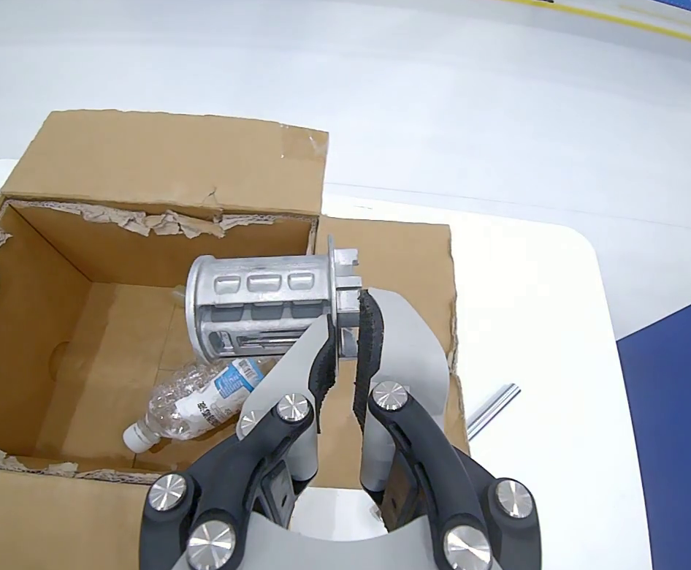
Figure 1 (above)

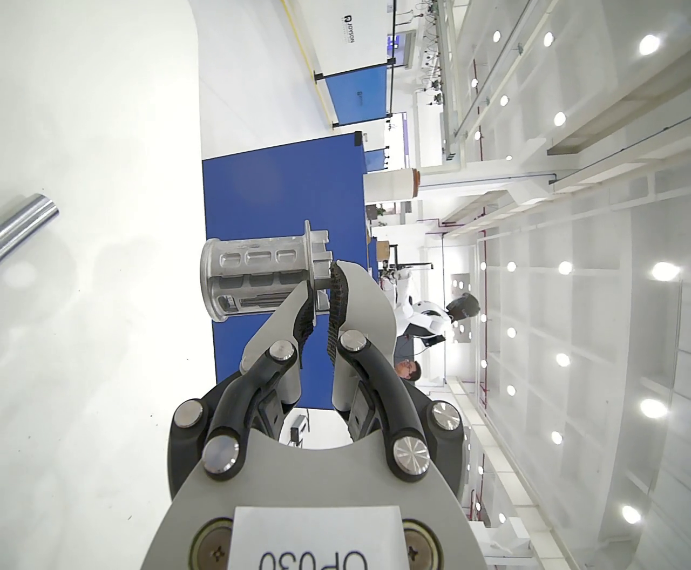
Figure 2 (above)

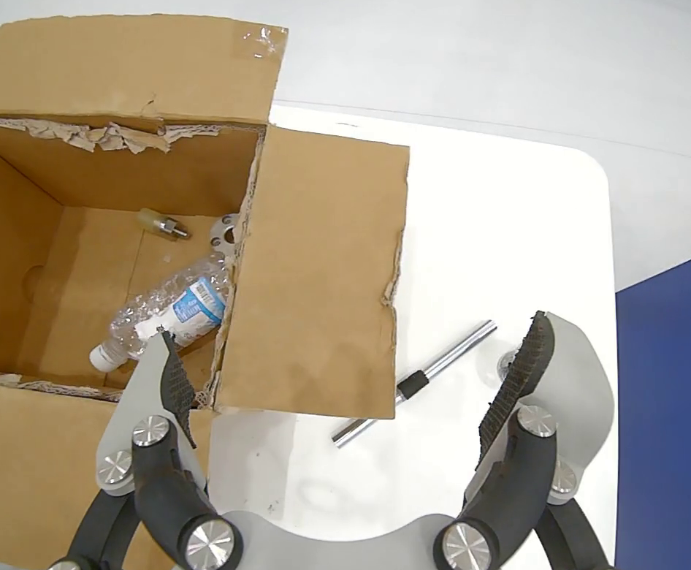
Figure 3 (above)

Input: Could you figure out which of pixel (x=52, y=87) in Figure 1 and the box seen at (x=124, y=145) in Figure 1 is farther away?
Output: Pixel (x=52, y=87) in Figure 1, by depth.
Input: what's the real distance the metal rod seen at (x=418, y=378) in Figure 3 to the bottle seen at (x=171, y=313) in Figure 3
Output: Looks like 27 centimetres.
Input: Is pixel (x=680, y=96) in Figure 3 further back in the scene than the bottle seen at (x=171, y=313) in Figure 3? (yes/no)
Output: Yes.
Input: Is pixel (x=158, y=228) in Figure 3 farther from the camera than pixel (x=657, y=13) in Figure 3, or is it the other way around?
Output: Pixel (x=657, y=13) in Figure 3.
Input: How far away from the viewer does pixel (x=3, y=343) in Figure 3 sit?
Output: 38 centimetres or so.
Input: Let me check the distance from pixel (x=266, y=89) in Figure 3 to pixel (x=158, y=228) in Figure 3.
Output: 22 centimetres
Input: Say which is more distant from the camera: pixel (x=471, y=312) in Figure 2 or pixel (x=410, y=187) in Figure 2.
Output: I'd go with pixel (x=471, y=312) in Figure 2.
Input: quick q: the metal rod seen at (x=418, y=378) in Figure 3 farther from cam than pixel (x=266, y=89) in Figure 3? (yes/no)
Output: Yes.
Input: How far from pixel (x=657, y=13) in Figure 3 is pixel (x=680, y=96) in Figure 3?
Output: Just about 54 centimetres.
